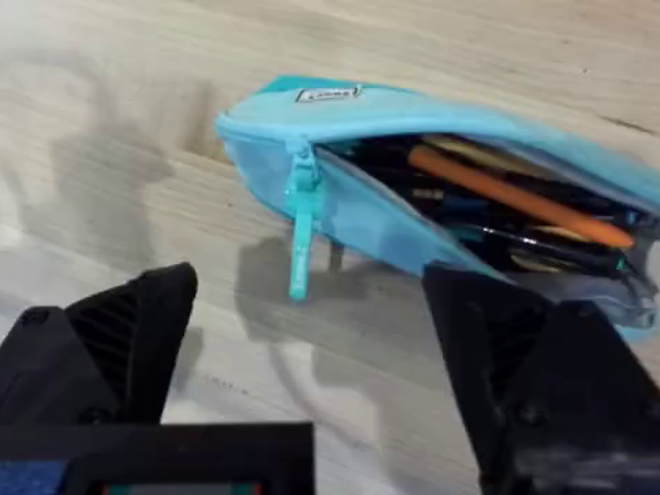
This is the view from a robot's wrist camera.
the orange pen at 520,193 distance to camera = 25.3 centimetres
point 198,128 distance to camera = 32.2 centimetres
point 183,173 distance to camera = 32.6 centimetres
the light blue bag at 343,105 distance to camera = 24.1 centimetres
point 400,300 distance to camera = 31.1 centimetres
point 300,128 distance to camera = 21.4 centimetres
